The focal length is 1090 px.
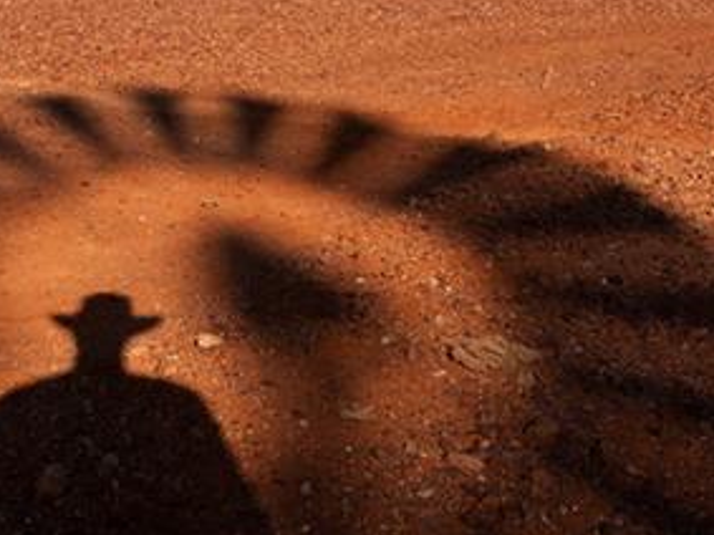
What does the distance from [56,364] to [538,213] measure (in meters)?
3.32

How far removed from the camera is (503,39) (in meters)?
16.1

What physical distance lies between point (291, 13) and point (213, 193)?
11.9 metres

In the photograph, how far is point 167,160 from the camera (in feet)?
27.4

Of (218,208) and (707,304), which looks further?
(218,208)

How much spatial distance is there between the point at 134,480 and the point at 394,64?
1008 centimetres

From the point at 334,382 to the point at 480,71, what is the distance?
863cm

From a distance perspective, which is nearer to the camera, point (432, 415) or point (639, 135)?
point (432, 415)

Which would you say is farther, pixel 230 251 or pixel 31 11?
pixel 31 11

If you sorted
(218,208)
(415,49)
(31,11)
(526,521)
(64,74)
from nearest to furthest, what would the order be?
(526,521), (218,208), (64,74), (415,49), (31,11)

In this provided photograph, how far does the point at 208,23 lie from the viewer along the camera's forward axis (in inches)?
680

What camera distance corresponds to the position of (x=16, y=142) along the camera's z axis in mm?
8683

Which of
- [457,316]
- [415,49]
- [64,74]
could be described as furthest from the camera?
[415,49]

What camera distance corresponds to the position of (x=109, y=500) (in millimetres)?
4285

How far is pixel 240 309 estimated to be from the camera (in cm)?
569

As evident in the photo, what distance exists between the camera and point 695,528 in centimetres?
423

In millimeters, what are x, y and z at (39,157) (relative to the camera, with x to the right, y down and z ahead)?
(-2494, -863, 8316)

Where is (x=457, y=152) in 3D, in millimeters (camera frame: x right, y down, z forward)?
(783, -916, 8835)

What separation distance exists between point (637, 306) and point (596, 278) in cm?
34

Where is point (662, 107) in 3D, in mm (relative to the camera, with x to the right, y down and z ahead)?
(2859, -1527, 10793)

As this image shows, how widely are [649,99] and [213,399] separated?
24.8ft

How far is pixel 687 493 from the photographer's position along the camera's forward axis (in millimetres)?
4443

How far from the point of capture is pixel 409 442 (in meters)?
4.70
